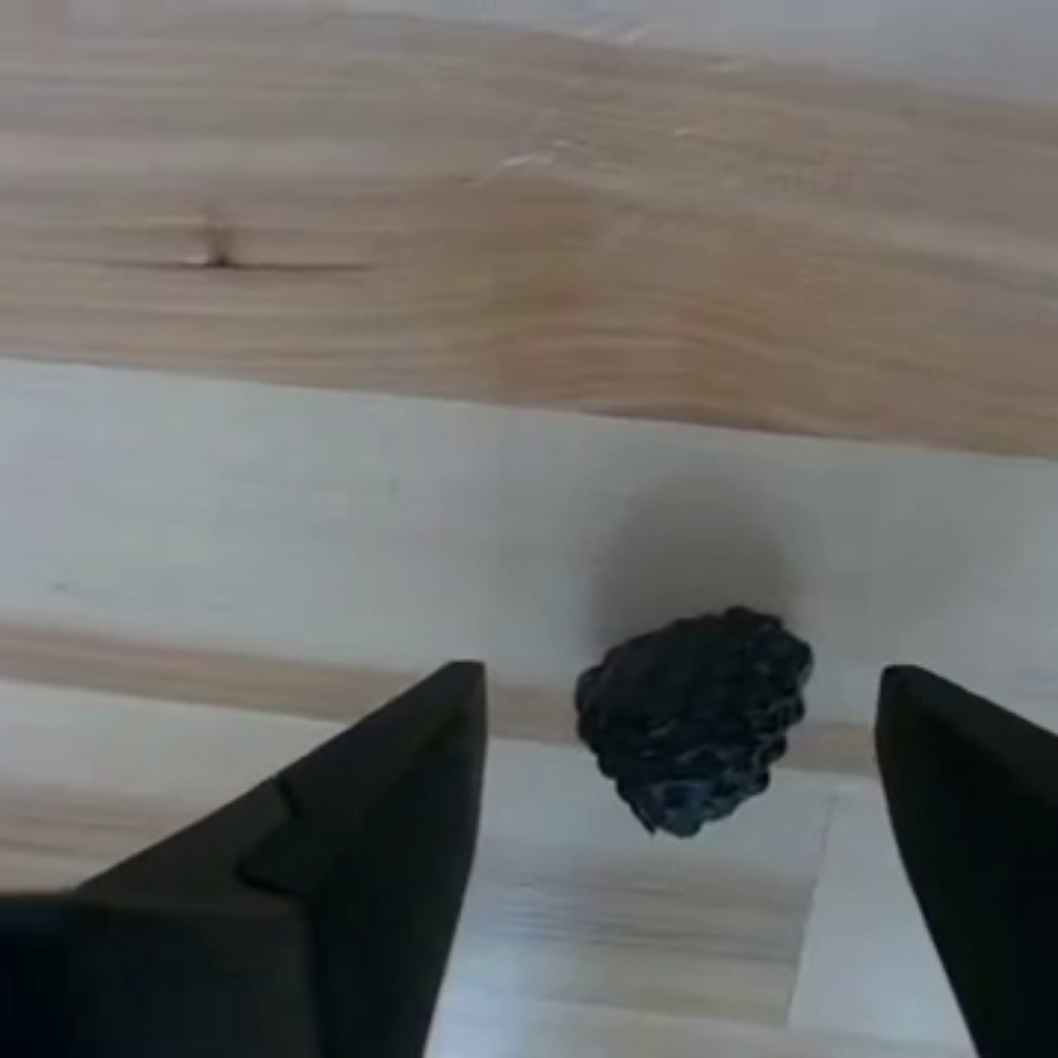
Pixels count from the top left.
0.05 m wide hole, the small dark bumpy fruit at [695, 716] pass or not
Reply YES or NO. YES
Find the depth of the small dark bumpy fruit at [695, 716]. 10 cm
